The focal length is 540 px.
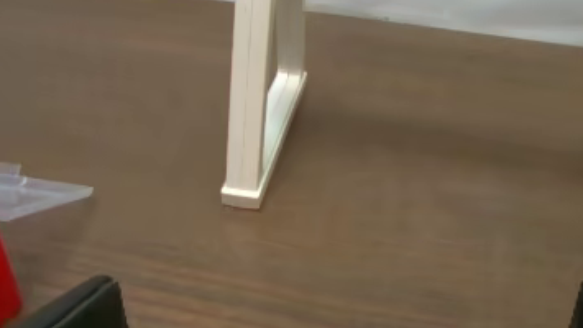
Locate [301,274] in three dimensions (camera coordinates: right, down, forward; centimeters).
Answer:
(0.7, 6.4, 32.2)

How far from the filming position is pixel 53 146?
15.99 inches

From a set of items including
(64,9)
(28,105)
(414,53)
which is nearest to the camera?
(28,105)

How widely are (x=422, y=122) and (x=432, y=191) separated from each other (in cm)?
8.7

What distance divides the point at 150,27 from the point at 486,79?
1.145 ft

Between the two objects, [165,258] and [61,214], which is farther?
[61,214]

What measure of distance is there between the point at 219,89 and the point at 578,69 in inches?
14.72

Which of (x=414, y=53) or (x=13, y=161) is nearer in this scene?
(x=13, y=161)

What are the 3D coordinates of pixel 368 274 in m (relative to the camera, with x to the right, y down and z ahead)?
(0.047, 0.065, 0.323)

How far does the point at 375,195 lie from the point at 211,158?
123 mm

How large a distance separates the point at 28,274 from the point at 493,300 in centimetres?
26.2

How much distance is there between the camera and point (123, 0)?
0.61 metres

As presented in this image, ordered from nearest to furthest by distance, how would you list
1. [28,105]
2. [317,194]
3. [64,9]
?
[317,194] → [28,105] → [64,9]

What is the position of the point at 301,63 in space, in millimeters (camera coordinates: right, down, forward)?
(9, -88, 465)

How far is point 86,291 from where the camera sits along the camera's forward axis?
0.10 metres

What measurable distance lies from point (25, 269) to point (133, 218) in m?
0.06

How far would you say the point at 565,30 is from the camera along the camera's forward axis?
579mm

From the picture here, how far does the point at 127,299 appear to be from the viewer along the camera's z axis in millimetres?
307

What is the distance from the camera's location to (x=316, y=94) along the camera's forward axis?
478 mm

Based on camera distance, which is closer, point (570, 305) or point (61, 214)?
point (570, 305)

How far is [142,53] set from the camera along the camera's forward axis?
522 mm

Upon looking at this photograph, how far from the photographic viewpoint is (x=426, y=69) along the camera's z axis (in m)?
0.52

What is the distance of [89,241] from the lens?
0.34 metres
